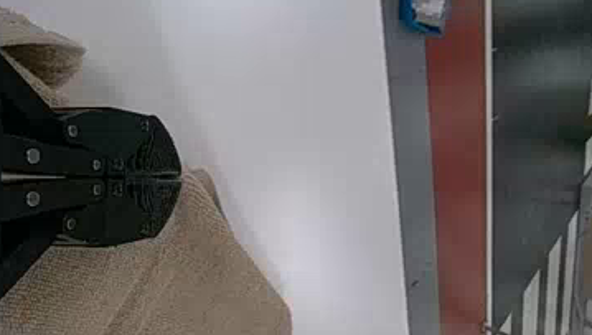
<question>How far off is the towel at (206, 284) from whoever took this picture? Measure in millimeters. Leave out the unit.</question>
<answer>268</answer>
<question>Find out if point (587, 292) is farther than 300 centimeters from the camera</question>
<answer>Yes</answer>
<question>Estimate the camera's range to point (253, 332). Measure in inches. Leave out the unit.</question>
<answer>12.0</answer>
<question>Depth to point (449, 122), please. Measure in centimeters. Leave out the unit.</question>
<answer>225.4</answer>
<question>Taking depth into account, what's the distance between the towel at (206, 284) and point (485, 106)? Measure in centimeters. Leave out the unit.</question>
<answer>282.1</answer>
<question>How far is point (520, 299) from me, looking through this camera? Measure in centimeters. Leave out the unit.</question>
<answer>372.2</answer>
